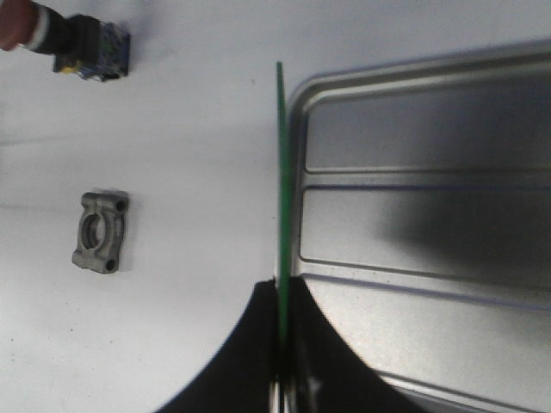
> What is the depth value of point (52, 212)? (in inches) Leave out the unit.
13.6
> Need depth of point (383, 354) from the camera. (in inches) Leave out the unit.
7.3
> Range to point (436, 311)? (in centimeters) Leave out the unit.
17.4
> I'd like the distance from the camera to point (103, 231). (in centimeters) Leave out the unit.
30.0
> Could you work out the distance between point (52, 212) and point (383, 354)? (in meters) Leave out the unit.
0.282
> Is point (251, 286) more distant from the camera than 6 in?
Yes.
